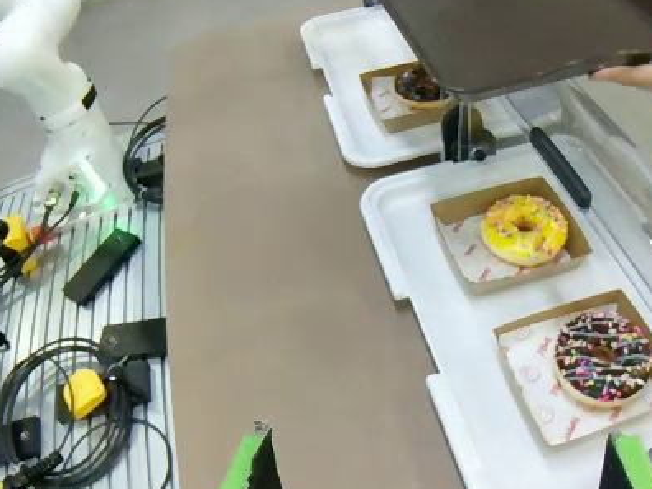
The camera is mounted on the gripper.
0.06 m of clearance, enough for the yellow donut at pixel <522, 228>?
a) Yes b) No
b)
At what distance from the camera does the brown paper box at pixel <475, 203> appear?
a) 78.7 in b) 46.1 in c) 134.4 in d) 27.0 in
d)
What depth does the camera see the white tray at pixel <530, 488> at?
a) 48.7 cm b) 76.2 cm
a)
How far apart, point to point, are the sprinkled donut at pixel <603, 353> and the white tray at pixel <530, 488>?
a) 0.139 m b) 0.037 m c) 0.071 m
a)
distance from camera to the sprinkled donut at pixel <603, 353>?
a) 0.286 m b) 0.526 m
b)
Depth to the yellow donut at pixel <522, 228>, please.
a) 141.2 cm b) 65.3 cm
b)
